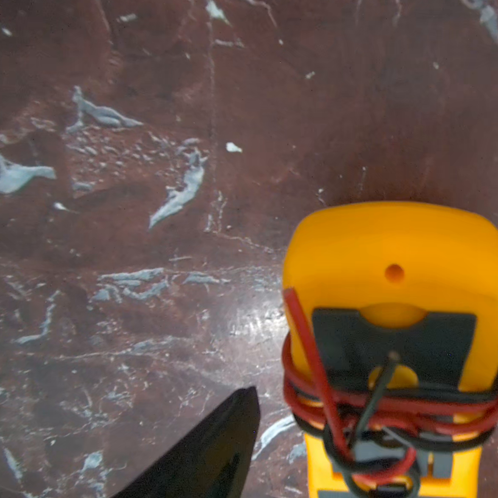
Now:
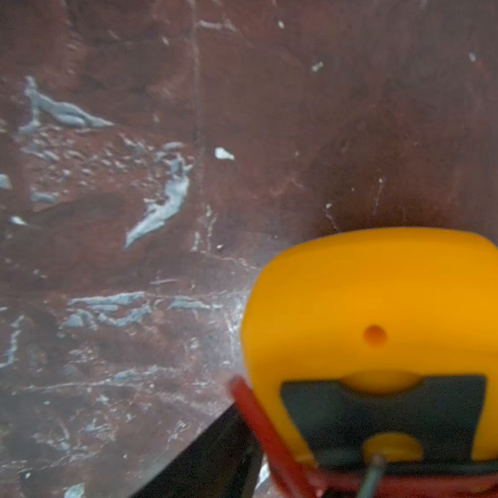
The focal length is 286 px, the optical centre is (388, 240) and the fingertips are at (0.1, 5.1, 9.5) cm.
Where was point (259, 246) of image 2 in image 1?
[262, 226]
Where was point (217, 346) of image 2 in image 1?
[225, 317]
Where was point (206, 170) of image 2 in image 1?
[219, 161]
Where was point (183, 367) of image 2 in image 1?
[195, 337]
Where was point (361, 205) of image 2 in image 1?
[348, 189]
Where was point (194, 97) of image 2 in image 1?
[209, 101]
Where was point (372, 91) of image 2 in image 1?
[355, 94]
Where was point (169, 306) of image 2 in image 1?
[184, 280]
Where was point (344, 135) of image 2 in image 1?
[333, 130]
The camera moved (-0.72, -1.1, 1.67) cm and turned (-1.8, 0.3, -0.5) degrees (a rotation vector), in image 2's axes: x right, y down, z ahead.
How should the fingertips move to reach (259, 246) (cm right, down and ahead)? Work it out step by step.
In image 1: (262, 226)
Lens distortion: small
Without the rotation = (262, 226) rotated by (1.8, -0.3, 0.5) degrees = (260, 216)
Shift in y = 216 - 246 = -30 px
Pixels from centre = 216 - 240 = -24 px
Depth = (focal length * move down - pixels from centre * move ahead) / shift = (286 * (-1.1) - (-24) * 1.67) / (-30) = (-314.6 - (-40.08)) / (-30) = -274.52 / (-30) = 9.2 cm
Right of the camera = (x - centre x) * depth / focal length = (259 - 388) * 9.2 / 286 = -4.1 cm
Down from the camera = (y - centre y) * depth / focal length = (246 - 240) * 9.2 / 286 = 0.2 cm
From the fingertips = (right, down, depth) - fingertips = (-4.1, 0.2, 9.2) - (0.1, 5.1, 9.5) = (-4.2, -4.9, -0.3) cm
Between the fingers? no
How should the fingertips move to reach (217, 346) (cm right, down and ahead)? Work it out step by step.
In image 1: (225, 317)
Lens distortion: small
Without the rotation = (225, 317) rotated by (1.8, -0.3, 0.5) degrees = (224, 306)
Shift in y = 306 - 346 = -40 px
Pixels from centre = 306 - 240 = 66 px
Depth = (focal length * move down - pixels from centre * move ahead) / shift = (286 * (-1.1) - 66 * 1.67) / (-40) = (-314.6 - 110.22) / (-40) = -424.82 / (-40) = 10.6 cm
Right of the camera: about -6.4 cm
Down from the camera: about 3.7 cm
From the fingertips = (right, down, depth) - fingertips = (-6.4, 3.7, 10.6) - (0.1, 5.1, 9.5) = (-6.5, -1.4, 1.1) cm
Between the fingers? no
